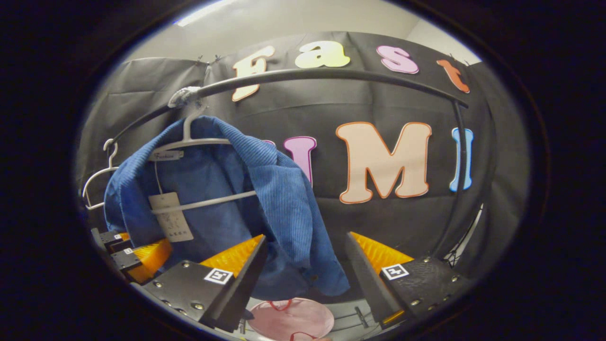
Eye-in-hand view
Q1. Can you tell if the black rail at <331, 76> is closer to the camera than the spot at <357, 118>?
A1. Yes.

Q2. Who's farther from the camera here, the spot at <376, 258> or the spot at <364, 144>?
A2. The spot at <364, 144>.

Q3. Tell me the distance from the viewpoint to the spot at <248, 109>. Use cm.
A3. That's 57.0 centimeters.

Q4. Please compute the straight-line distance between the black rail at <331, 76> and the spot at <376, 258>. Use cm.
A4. The distance is about 23.8 centimeters.

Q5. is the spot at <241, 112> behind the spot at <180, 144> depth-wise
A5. Yes.

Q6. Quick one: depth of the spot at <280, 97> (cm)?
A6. Estimated at 52.3 centimeters.

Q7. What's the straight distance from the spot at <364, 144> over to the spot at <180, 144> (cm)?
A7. Around 47.6 centimeters.

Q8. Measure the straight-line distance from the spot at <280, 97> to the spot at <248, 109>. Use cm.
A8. Roughly 15.5 centimeters.

